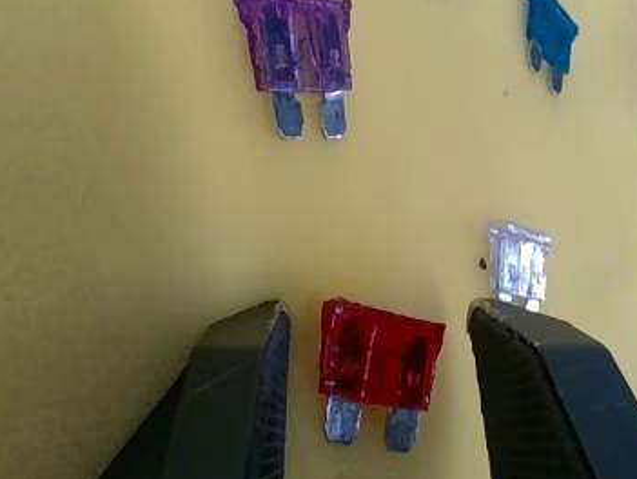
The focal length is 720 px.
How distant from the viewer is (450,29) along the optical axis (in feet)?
0.45

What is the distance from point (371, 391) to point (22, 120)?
0.183 ft

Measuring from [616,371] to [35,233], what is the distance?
6.1cm

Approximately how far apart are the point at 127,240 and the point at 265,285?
0.067 feet

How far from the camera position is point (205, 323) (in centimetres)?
8.7

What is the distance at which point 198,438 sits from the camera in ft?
0.22

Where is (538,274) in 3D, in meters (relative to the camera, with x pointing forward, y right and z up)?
(0.138, 0.042, -0.007)

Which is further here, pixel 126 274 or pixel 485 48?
pixel 485 48

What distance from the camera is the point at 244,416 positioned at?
6.9cm

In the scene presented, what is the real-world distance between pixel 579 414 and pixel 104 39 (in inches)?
2.59

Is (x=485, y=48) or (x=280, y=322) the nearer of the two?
(x=280, y=322)

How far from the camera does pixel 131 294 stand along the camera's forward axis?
0.264 ft

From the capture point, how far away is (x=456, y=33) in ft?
0.46

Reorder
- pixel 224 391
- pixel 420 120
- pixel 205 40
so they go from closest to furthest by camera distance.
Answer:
pixel 224 391, pixel 205 40, pixel 420 120

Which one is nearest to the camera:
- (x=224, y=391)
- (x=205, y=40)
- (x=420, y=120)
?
(x=224, y=391)

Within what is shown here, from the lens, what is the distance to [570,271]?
6.18 inches

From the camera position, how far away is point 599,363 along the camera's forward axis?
0.07 m

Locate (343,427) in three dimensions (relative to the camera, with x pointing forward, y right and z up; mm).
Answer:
(97, 3, -25)

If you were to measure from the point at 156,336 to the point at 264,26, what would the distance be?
0.04 meters

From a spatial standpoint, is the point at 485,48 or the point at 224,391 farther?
the point at 485,48

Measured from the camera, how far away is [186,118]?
9.0 cm

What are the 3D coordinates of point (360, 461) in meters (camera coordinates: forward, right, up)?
(0.099, 0.005, -0.031)
